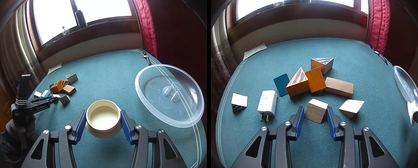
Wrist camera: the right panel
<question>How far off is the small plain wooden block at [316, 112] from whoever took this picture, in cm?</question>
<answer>11.7 cm</answer>
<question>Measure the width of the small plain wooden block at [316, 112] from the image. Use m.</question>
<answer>0.030 m</answer>
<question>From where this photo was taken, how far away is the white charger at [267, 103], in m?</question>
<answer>0.116 m</answer>
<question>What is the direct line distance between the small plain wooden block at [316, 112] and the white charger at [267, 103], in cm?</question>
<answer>8.2 cm</answer>
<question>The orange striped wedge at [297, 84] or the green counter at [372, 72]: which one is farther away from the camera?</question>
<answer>the green counter</answer>
